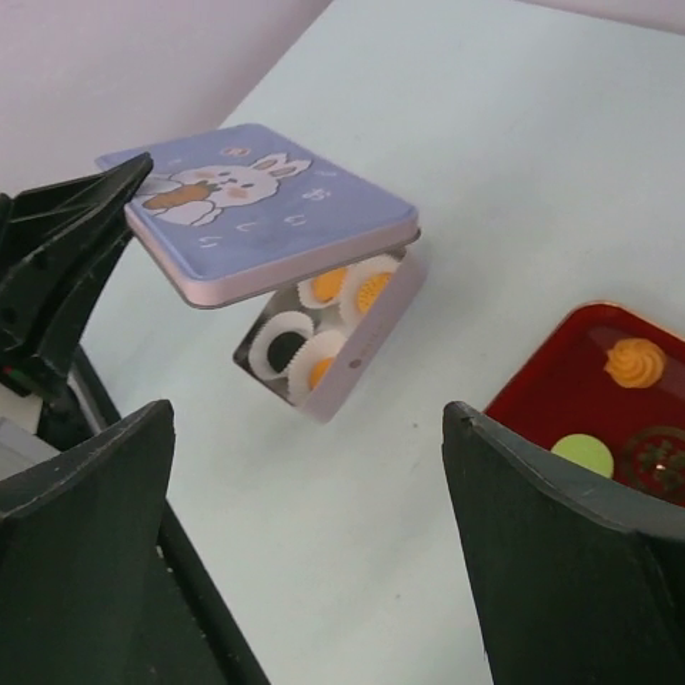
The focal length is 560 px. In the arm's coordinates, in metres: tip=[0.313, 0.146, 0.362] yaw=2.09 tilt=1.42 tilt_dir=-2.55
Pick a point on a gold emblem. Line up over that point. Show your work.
Gold emblem: pixel (665, 463)
Spot straight below the gripper: (523, 568)
Gap right in the image ≈ 0.111 m
Gap up in the image ≈ 0.062 m
Image right, in the arm's axes = (cos(yaw), sin(yaw)) = (cos(2.09), sin(2.09)) = (-0.496, 0.868)
Image up, in the arm's axes = (-sin(yaw), cos(yaw)) = (-0.868, -0.496)
Move = gap right * image right + gap up * image up = 0.111 * (-0.496, 0.868) + 0.062 * (-0.868, -0.496) = (-0.109, 0.066) m
Goal = tip + move = (0.313, 0.146) + (-0.109, 0.066) = (0.204, 0.212) m
Distance to move = sqrt((-0.109)^2 + 0.066^2) = 0.127 m
Lined up to begin with (within 0.02 m)? 0.127 >= 0.02, so no
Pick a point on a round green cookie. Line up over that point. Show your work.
Round green cookie: pixel (582, 450)
Spot straight below the gripper: (523, 568)
Gap right in the image ≈ 0.061 m
Gap up in the image ≈ 0.078 m
Image right, in the arm's axes = (cos(yaw), sin(yaw)) = (cos(2.09), sin(2.09)) = (-0.496, 0.868)
Image up, in the arm's axes = (-sin(yaw), cos(yaw)) = (-0.868, -0.496)
Move = gap right * image right + gap up * image up = 0.061 * (-0.496, 0.868) + 0.078 * (-0.868, -0.496) = (-0.098, 0.014) m
Goal = tip + move = (0.313, 0.146) + (-0.098, 0.014) = (0.215, 0.160) m
Distance to move = sqrt((-0.098)^2 + 0.014^2) = 0.099 m
Lined up to begin with (within 0.02 m)? 0.099 >= 0.02, so no
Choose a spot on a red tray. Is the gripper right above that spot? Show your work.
Red tray: pixel (681, 435)
Spot straight below the gripper: (523, 568)
Gap right in the image ≈ 0.126 m
Gap up in the image ≈ 0.080 m
Image right, in the arm's axes = (cos(yaw), sin(yaw)) = (cos(2.09), sin(2.09)) = (-0.496, 0.868)
Image up, in the arm's axes = (-sin(yaw), cos(yaw)) = (-0.868, -0.496)
Move = gap right * image right + gap up * image up = 0.126 * (-0.496, 0.868) + 0.080 * (-0.868, -0.496) = (-0.132, 0.070) m
Goal = tip + move = (0.313, 0.146) + (-0.132, 0.070) = (0.181, 0.216) m
Distance to move = sqrt((-0.132)^2 + 0.070^2) = 0.149 m
Lined up (within 0.02 m)? 0.149 >= 0.02, so no
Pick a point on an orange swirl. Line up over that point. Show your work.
Orange swirl: pixel (637, 363)
Spot straight below the gripper: (523, 568)
Gap right in the image ≈ 0.112 m
Gap up in the image ≈ 0.136 m
Image right, in the arm's axes = (cos(yaw), sin(yaw)) = (cos(2.09), sin(2.09)) = (-0.496, 0.868)
Image up, in the arm's axes = (-sin(yaw), cos(yaw)) = (-0.868, -0.496)
Move = gap right * image right + gap up * image up = 0.112 * (-0.496, 0.868) + 0.136 * (-0.868, -0.496) = (-0.174, 0.030) m
Goal = tip + move = (0.313, 0.146) + (-0.174, 0.030) = (0.139, 0.176) m
Distance to move = sqrt((-0.174)^2 + 0.030^2) = 0.177 m
Lined up to begin with (within 0.02 m)? 0.177 >= 0.02, so no
